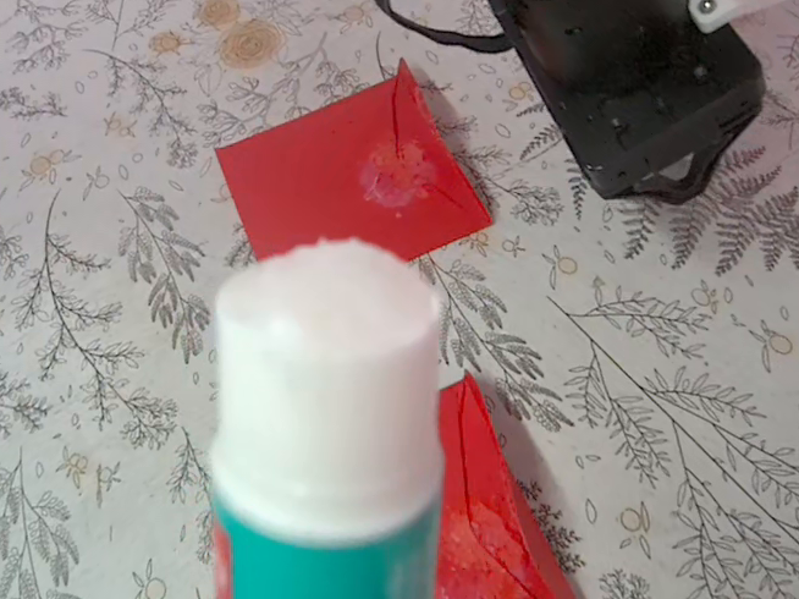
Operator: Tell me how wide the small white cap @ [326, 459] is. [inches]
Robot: The small white cap @ [326, 459]: about 0.6 in.
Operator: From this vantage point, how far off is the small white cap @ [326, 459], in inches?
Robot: Close to 2.4 in.
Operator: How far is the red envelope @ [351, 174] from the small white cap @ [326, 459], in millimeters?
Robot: The distance is about 370 mm.
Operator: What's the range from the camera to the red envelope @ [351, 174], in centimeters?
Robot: The red envelope @ [351, 174] sits about 42.9 cm away.
